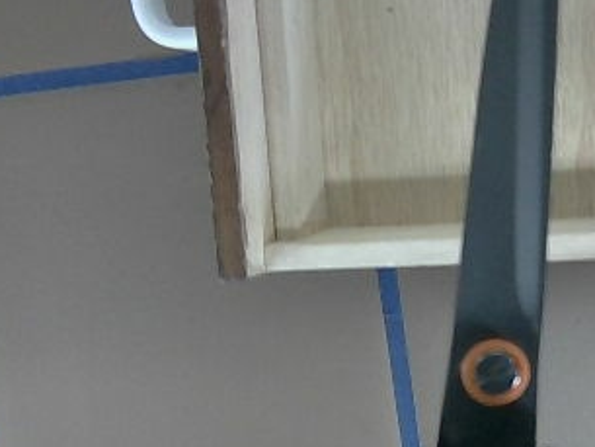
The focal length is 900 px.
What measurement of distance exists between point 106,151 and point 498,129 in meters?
0.375

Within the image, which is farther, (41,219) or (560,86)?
(41,219)

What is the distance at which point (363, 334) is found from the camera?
1.550 feet

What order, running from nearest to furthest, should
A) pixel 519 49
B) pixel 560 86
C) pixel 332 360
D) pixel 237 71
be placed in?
pixel 519 49, pixel 237 71, pixel 560 86, pixel 332 360

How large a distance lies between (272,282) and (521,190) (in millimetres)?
348

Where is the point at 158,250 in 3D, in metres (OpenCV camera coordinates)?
(-0.072, 0.015, 0.488)

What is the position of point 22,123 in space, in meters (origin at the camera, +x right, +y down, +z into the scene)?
(-0.141, -0.051, 0.495)

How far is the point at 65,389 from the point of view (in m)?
0.502

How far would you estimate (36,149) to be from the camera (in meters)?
0.495

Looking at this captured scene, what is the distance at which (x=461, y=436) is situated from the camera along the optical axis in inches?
5.49

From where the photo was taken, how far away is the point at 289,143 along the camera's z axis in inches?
12.86

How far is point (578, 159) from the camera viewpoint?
0.330 m

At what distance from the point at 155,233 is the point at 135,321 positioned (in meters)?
0.048

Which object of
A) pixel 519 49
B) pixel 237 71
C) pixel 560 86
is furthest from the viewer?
pixel 560 86

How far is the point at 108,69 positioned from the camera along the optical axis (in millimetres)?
485

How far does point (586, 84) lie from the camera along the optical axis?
0.327 m

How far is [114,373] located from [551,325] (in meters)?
0.234

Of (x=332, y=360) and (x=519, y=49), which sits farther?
(x=332, y=360)

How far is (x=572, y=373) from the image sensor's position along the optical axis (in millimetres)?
456

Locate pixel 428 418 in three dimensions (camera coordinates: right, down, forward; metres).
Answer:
(0.069, 0.103, 0.469)

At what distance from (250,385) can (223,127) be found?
219 millimetres

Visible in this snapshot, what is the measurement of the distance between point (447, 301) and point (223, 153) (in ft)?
0.661

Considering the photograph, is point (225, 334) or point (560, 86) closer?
point (560, 86)
